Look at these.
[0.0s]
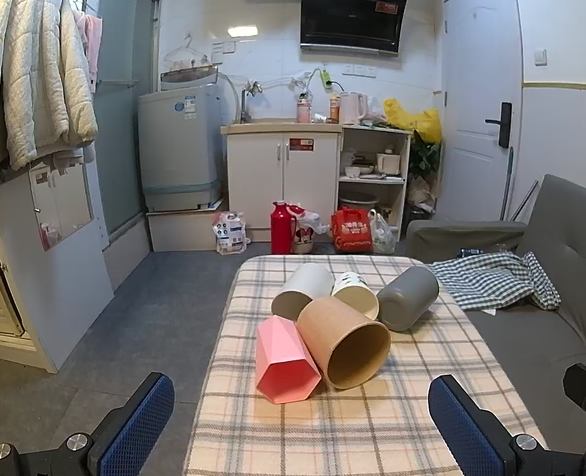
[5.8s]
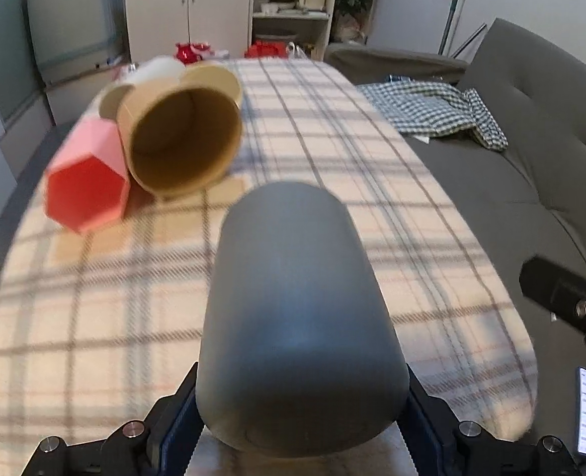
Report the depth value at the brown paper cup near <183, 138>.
Roughly 10.8 inches.
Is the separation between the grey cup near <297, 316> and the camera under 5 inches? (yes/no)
yes
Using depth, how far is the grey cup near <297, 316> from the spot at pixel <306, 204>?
approx 2.3 inches
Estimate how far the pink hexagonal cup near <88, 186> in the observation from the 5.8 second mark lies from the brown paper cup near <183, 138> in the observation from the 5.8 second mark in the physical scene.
Around 4.5 inches, point to point.
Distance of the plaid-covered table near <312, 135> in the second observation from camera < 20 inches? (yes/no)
yes
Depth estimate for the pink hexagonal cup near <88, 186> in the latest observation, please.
7.1 inches or so.
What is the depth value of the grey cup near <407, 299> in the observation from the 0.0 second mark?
Somewhere near 15.9 inches.
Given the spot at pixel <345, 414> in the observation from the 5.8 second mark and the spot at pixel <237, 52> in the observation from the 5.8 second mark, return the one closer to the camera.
The nearer one is the spot at pixel <345, 414> in the observation from the 5.8 second mark.
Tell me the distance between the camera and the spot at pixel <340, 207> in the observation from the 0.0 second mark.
I'd estimate 83.1 inches.
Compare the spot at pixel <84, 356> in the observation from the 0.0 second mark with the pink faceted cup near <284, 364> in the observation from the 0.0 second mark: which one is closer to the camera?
That would be the pink faceted cup near <284, 364> in the observation from the 0.0 second mark.
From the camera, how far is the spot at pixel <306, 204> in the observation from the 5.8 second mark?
Somewhere near 4.9 inches.
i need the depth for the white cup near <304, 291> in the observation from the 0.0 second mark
Maybe 15.9 inches.
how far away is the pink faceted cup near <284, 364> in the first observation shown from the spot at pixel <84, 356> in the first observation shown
My estimate is 46.9 inches.
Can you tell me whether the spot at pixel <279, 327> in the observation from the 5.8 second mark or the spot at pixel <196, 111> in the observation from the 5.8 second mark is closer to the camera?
The spot at pixel <279, 327> in the observation from the 5.8 second mark sits closer.
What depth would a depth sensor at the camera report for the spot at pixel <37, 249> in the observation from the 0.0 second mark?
That's 34.9 inches.
